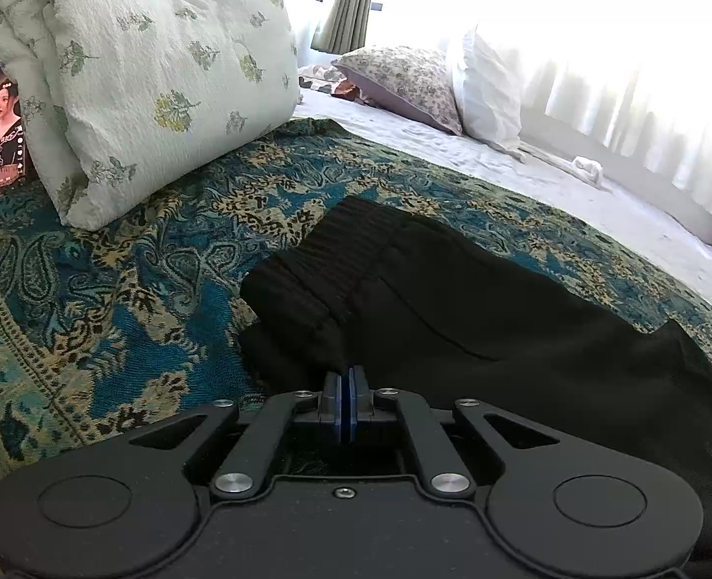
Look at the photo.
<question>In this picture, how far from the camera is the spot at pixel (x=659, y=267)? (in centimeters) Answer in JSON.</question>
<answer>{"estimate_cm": 52.3}</answer>
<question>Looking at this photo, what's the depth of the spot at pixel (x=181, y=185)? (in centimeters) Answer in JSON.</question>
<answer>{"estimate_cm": 32.2}</answer>
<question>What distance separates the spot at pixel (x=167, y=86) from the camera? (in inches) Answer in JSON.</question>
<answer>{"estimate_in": 10.3}</answer>
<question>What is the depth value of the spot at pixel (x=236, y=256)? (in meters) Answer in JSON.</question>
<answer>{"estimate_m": 0.254}</answer>
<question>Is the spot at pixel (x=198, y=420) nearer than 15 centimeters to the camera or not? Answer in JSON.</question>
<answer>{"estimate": true}</answer>
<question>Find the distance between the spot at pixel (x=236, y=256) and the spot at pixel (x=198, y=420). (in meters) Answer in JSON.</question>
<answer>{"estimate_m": 0.186}</answer>
